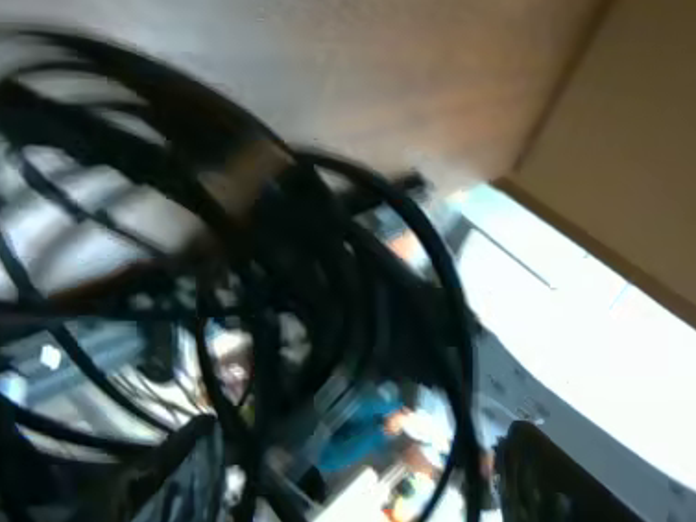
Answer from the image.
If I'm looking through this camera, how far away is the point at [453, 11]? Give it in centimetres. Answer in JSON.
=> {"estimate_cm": 47.0}
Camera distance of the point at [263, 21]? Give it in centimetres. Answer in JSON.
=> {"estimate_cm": 32.3}
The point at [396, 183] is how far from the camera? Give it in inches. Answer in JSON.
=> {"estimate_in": 23.6}
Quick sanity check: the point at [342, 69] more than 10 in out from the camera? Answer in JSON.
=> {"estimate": true}
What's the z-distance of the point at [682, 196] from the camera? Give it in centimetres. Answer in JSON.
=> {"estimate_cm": 78.8}
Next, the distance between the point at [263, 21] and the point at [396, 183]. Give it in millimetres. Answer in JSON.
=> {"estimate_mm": 298}
